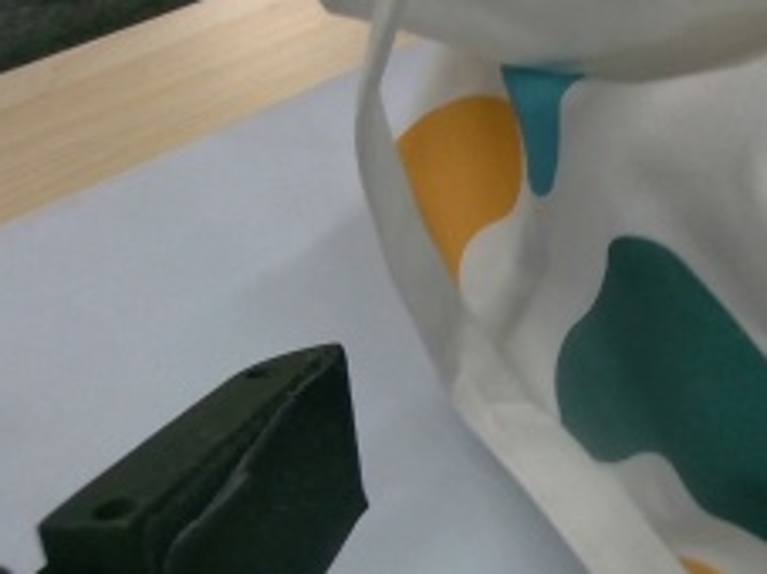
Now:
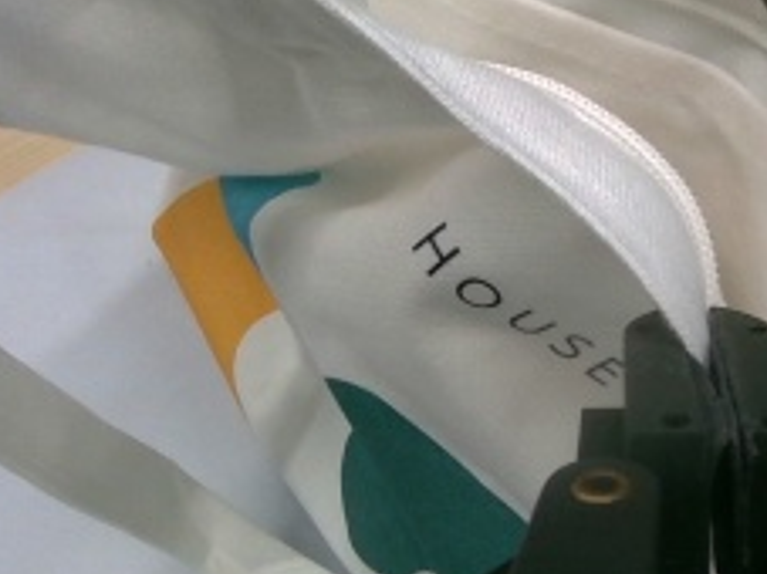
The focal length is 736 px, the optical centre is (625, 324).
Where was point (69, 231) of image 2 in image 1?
[317, 143]
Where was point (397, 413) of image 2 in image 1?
[683, 264]
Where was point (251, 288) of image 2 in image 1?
[483, 199]
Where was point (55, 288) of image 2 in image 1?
[303, 189]
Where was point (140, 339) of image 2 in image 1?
[372, 239]
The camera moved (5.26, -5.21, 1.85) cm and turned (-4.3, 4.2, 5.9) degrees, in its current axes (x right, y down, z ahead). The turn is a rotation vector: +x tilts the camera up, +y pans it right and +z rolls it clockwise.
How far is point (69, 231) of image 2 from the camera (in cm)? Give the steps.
In image 1: (317, 143)
Lens distortion: small
Without the rotation = (317, 143) rotated by (4.3, -4.2, -5.9) degrees = (223, 113)
Disparity in x = 223 - 69 = 154 px
Pixels from centre = 223 - 625 = -402 px
Depth = (focal length * move right - pixels from centre * move ahead) / disparity = (736 * 5.26 - (-402) * 1.85) / 154 = (3871.36 - (-743.7)) / 154 = 4615.06 / 154 = 30.0 cm
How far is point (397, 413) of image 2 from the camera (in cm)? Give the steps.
In image 1: (683, 264)
Lens distortion: small
Without the rotation = (683, 264) rotated by (4.3, -4.2, -5.9) degrees = (620, 205)
Disparity in x = 620 - 397 = 223 px
Pixels from centre = 620 - 625 = -5 px
Depth = (focal length * move right - pixels from centre * move ahead) / disparity = (736 * 5.26 - (-5) * 1.85) / 223 = (3871.36 - (-9.25)) / 223 = 3880.61 / 223 = 17.4 cm
